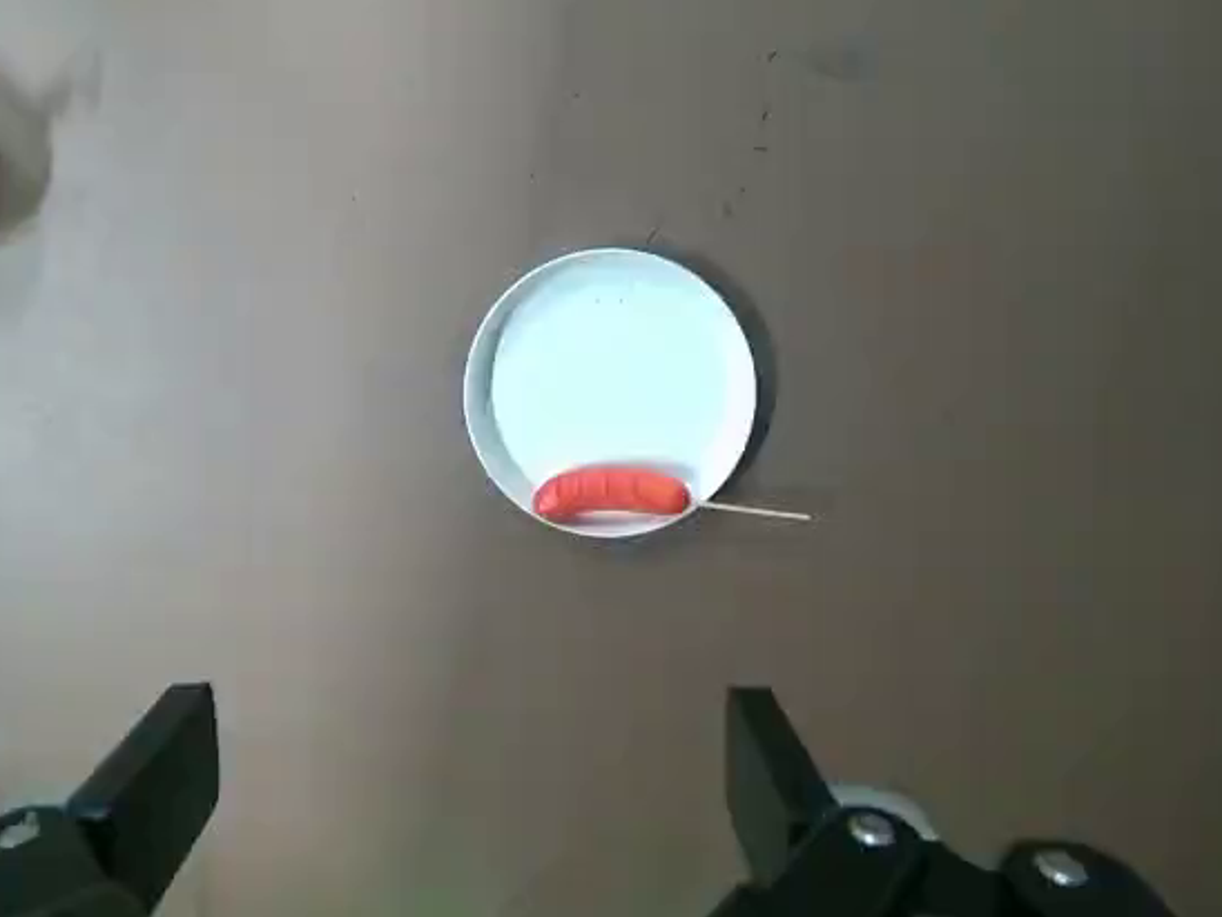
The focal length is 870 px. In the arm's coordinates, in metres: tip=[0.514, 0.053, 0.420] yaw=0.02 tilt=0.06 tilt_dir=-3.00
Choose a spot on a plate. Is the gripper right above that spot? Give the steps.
Plate: at (607, 355)
Where the gripper would land: (551, 398)
Gap right in the image ~ 0.037 m
Gap up in the image ~ 0.027 m
Image right, in the arm's axes = (cos(yaw), sin(yaw)) = (cos(0.02), sin(0.02)) = (1.000, 0.020)
Image up, in the arm's axes = (-sin(yaw), cos(yaw)) = (-0.020, 1.000)
Move = gap right * image right + gap up * image up = 0.037 * (1.000, 0.020) + 0.027 * (-0.020, 1.000) = (0.036, 0.028) m
Target = tip + move = (0.514, 0.053) + (0.036, 0.028) = (0.550, 0.081) m
Length of the move = sqrt(0.036**2 + 0.028**2) = 0.046 m
Lined up (within 0.02 m)? 0.046 >= 0.02, so no
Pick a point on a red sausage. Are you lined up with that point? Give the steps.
Red sausage: at (638, 489)
Where the gripper would land: (551, 398)
Gap right in the image ~ 0.055 m
Gap up in the image ~ -0.055 m
Image right, in the arm's axes = (cos(yaw), sin(yaw)) = (cos(0.02), sin(0.02)) = (1.000, 0.020)
Image up, in the arm's axes = (-sin(yaw), cos(yaw)) = (-0.020, 1.000)
Move = gap right * image right + gap up * image up = 0.055 * (1.000, 0.020) + (-0.055) * (-0.020, 1.000) = (0.056, -0.054) m
Target = tip + move = (0.514, 0.053) + (0.056, -0.054) = (0.570, -0.001) m
Length of the move = sqrt(0.056**2 + (-0.054)**2) = 0.078 m
Lined up (within 0.02 m)? 0.078 >= 0.02, so no
